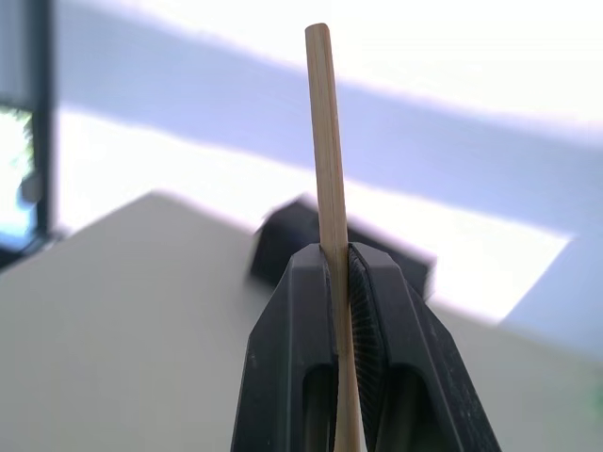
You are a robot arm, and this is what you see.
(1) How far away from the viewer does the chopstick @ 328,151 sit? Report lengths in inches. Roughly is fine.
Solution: 4 in
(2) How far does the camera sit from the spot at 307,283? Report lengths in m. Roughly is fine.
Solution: 0.07 m
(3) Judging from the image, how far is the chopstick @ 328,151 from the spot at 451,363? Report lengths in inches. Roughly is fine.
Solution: 2 in
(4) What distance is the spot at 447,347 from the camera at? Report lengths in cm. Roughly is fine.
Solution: 6 cm
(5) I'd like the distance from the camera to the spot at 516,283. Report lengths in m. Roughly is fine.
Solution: 0.82 m
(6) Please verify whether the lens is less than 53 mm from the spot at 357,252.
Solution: no
